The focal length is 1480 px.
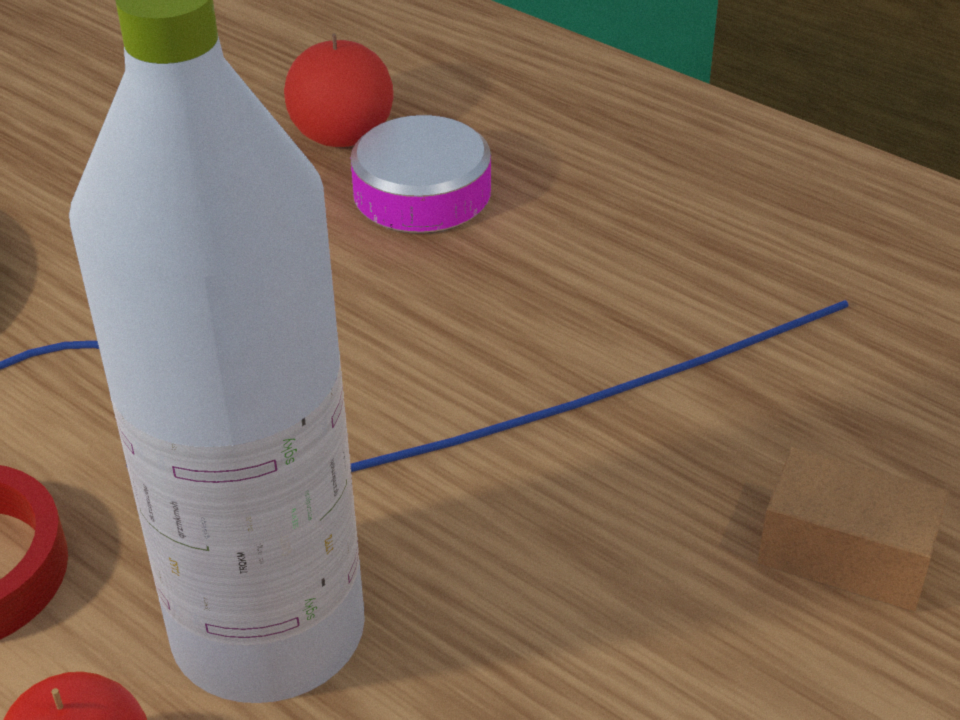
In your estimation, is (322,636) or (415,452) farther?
(415,452)

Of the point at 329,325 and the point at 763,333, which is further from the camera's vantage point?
the point at 763,333

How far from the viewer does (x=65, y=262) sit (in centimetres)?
87.4

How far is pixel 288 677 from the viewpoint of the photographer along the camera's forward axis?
2.070 ft

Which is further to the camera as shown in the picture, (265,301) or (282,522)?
(282,522)

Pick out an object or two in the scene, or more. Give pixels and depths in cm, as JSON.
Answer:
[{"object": "bottle", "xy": [222, 362], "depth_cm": 51.1}]

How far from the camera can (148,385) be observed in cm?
52.2

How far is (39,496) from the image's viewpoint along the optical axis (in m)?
0.699

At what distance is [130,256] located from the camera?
0.486 m

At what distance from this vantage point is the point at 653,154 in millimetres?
954

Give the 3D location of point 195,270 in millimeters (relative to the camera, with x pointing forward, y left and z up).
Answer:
(485, 93, 29)

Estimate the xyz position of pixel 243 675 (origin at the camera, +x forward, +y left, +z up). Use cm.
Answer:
(62.6, 10.0, -13.3)

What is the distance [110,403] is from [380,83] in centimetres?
28.1

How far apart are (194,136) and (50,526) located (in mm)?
278

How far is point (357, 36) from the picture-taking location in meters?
1.073

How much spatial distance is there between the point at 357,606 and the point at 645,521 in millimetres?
152

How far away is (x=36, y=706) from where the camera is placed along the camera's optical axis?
57.3cm

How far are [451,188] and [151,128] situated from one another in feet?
1.338
